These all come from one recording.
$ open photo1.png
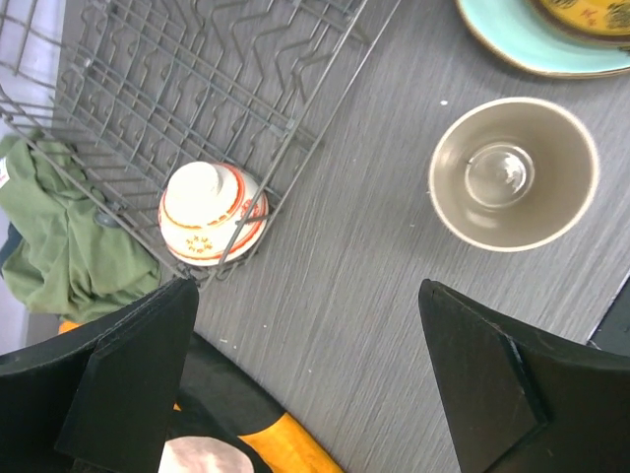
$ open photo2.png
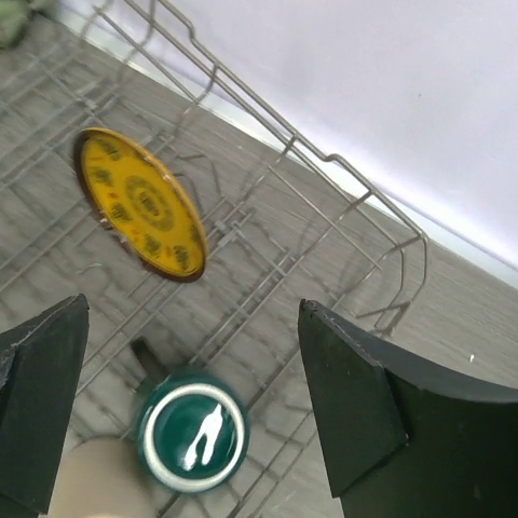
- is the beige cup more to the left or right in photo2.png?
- Left
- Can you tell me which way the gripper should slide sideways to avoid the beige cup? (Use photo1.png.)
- Left
